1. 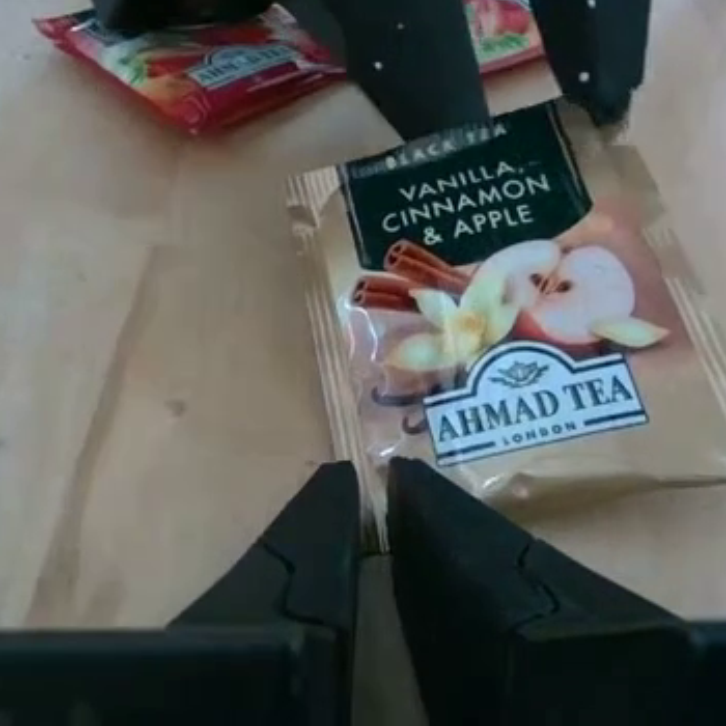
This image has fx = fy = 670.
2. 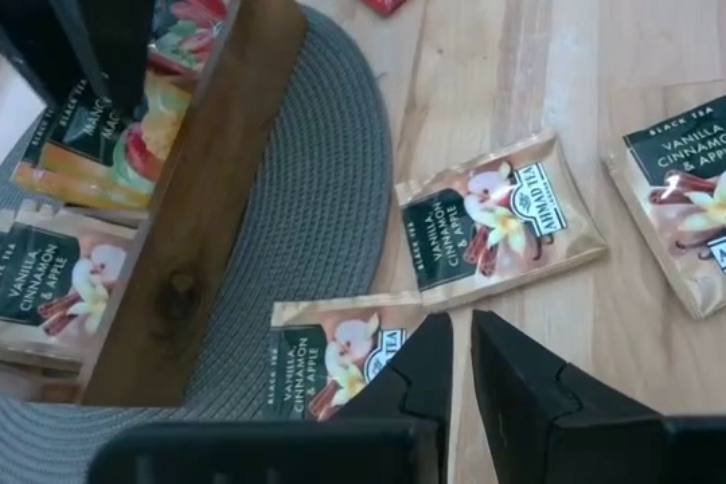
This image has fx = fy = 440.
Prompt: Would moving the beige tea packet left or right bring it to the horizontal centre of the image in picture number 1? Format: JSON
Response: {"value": "left"}

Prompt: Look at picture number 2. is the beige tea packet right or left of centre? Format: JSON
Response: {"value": "right"}

